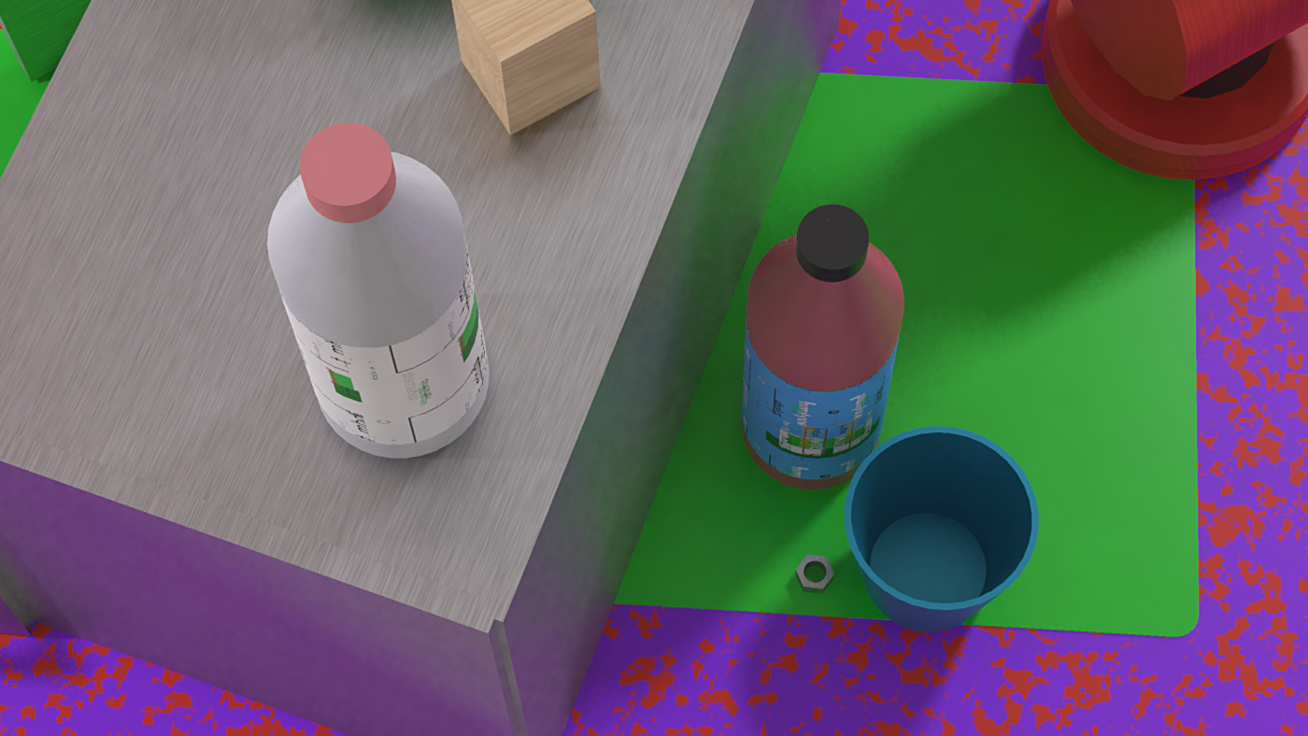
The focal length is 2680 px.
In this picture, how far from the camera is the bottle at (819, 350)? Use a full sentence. The bottle at (819, 350) appears at a camera distance of 1.153 meters.
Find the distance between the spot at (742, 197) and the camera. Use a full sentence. The spot at (742, 197) appears at a camera distance of 1.254 meters.
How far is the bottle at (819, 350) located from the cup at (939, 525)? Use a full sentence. Between the bottle at (819, 350) and the cup at (939, 525), the distance is 0.172 meters.
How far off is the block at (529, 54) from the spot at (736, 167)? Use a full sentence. The direct distance between the spot at (736, 167) and the block at (529, 54) works out to 0.200 meters.
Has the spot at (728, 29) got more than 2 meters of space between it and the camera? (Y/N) N.
